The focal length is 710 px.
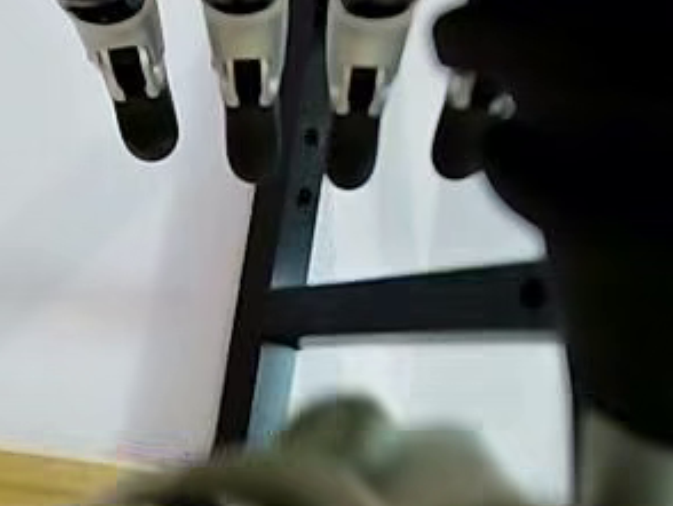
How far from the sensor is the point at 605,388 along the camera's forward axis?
0.060 meters

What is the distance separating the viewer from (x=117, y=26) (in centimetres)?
13.4

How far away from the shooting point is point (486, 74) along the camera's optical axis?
61 mm

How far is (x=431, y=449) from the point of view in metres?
0.099

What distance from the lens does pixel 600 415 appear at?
6.1 centimetres

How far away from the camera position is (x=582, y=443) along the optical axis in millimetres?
68

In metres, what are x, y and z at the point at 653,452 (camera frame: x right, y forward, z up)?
(0.027, 0.058, -0.017)

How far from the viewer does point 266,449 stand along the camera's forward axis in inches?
3.73

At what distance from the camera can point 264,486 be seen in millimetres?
83

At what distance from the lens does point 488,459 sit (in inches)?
3.97
